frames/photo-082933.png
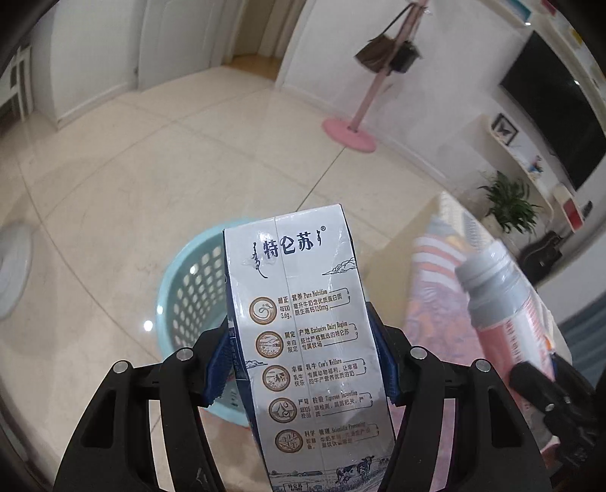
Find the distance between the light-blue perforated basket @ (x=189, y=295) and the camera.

0.303 meters

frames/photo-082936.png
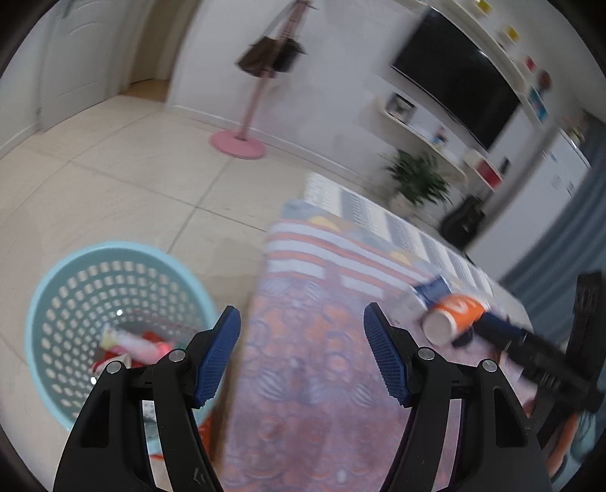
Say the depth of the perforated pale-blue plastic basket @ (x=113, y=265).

0.255 meters

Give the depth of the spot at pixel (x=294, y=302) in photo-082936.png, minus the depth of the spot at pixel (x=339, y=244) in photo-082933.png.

0.147 meters

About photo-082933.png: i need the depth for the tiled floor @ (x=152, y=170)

0.721 meters

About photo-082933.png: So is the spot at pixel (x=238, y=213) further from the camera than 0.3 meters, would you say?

yes

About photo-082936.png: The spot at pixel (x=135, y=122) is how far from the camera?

1.062 meters

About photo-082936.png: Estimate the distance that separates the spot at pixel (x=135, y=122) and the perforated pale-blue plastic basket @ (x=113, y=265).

1.439 meters

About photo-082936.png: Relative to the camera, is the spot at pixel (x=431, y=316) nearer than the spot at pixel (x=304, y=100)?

yes

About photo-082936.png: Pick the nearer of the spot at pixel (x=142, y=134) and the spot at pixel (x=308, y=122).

the spot at pixel (x=142, y=134)

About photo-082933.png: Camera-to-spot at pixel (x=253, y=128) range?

1.067 meters

